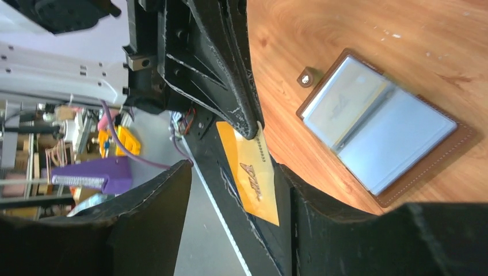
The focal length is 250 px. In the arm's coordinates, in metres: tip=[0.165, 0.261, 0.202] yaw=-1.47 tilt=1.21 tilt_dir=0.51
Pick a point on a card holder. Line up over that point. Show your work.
Card holder: at (454, 143)
Going straight down, the gripper lands at: (266, 167)
Error right in the picture ~ 0.087 m
Error up in the picture ~ 0.021 m
Picture right, in the arm's axes = (cos(yaw), sin(yaw)) = (cos(-1.47), sin(-1.47)) = (0.101, -0.995)
Picture up, in the arm's axes = (-sin(yaw), cos(yaw)) = (0.995, 0.101)
Move = error right * picture right + error up * picture up = 0.087 * (0.101, -0.995) + 0.021 * (0.995, 0.101) = (0.030, -0.084) m
Target = tip + move = (0.165, 0.261) + (0.030, -0.084) = (0.195, 0.177) m
Length of the move = sqrt(0.030**2 + (-0.084)**2) = 0.089 m
Lined up before the move (within 0.02 m)? 0.089 >= 0.02, so no
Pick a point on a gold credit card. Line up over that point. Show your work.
Gold credit card: at (246, 152)
Going straight down, the gripper lands at: (266, 167)
Error right in the picture ~ -0.014 m
Error up in the picture ~ 0.011 m
Picture right, in the arm's axes = (cos(yaw), sin(yaw)) = (cos(-1.47), sin(-1.47)) = (0.101, -0.995)
Picture up, in the arm's axes = (-sin(yaw), cos(yaw)) = (0.995, 0.101)
Move = error right * picture right + error up * picture up = -0.014 * (0.101, -0.995) + 0.011 * (0.995, 0.101) = (0.010, 0.015) m
Target = tip + move = (0.165, 0.261) + (0.010, 0.015) = (0.175, 0.276) m
Length of the move = sqrt(0.010**2 + 0.015**2) = 0.018 m
Lined up before the move (within 0.02 m)? 0.018 < 0.02, so yes
